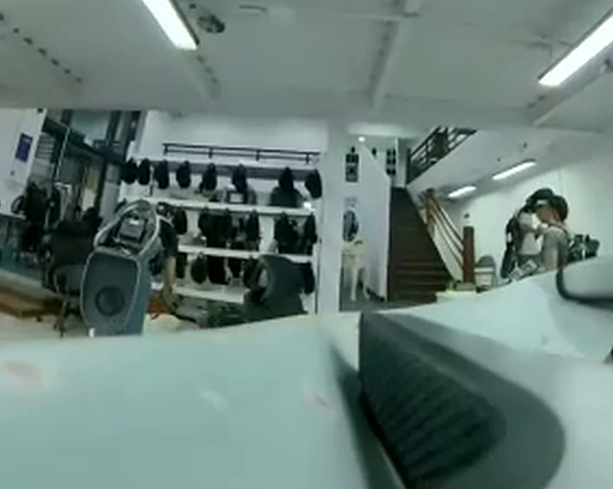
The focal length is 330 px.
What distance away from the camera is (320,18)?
7.176ft

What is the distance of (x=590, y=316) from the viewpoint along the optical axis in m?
0.17

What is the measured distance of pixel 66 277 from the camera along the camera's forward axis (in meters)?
3.11

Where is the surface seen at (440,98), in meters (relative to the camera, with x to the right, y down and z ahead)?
(1.575, -1.660, 3.364)

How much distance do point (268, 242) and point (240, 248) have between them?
0.27 metres

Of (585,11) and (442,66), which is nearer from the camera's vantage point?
(585,11)

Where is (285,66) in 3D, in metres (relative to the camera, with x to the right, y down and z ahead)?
(-0.237, -1.792, 2.987)

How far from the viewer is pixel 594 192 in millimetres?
3484

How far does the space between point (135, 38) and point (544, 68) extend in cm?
406.6

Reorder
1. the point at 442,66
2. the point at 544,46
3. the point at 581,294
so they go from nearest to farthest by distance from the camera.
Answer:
the point at 581,294 → the point at 544,46 → the point at 442,66

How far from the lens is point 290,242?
9.838 feet

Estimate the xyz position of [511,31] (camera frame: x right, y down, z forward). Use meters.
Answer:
(1.690, -1.662, 1.979)

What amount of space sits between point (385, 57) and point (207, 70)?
1.98 metres

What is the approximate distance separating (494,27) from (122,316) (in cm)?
330.8

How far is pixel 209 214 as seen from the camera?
3.01m

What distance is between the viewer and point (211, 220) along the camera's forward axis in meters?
3.00

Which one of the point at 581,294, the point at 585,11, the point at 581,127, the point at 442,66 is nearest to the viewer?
the point at 581,294

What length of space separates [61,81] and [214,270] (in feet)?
10.68

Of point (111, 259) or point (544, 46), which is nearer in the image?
point (111, 259)

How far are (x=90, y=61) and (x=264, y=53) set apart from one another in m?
2.11

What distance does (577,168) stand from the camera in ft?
12.30

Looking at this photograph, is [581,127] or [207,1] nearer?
[207,1]

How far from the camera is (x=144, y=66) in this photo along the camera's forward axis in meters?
3.09
